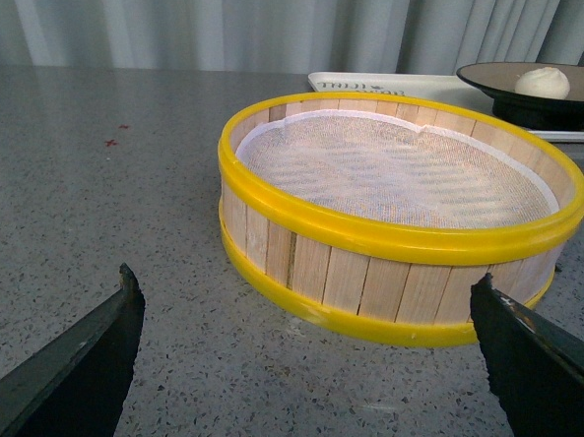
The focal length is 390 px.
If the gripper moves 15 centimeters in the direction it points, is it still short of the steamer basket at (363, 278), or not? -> nope
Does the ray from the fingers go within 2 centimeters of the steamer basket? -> nope
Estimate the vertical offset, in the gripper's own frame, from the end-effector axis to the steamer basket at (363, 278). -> 4.6 centimeters down
